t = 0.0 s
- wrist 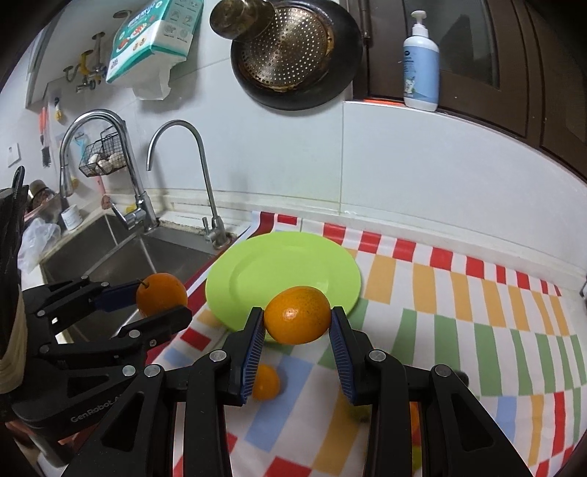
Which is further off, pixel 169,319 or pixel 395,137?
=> pixel 395,137
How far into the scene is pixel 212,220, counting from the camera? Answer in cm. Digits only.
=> 41.4
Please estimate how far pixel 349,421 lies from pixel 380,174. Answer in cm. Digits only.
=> 35.3
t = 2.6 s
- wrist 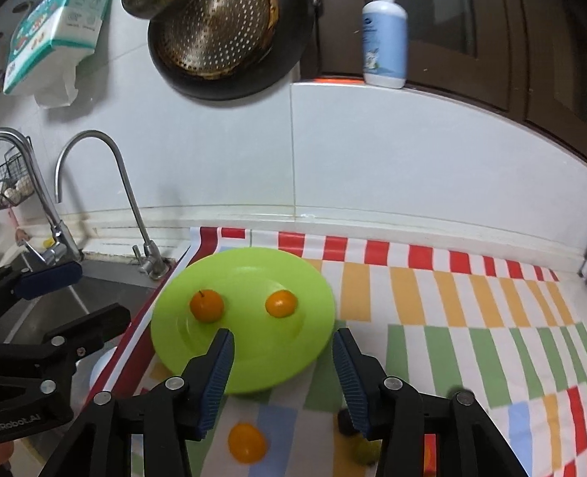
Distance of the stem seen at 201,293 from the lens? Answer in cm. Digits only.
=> 26.9
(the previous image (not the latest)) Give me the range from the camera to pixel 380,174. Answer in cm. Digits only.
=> 34.5
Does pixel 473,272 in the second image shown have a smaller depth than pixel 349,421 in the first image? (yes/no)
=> no
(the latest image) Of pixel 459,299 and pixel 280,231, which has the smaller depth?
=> pixel 459,299
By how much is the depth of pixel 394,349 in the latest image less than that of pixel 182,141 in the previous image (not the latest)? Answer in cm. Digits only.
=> 20.2
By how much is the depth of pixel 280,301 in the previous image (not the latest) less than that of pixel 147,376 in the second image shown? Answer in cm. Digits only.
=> 10.7
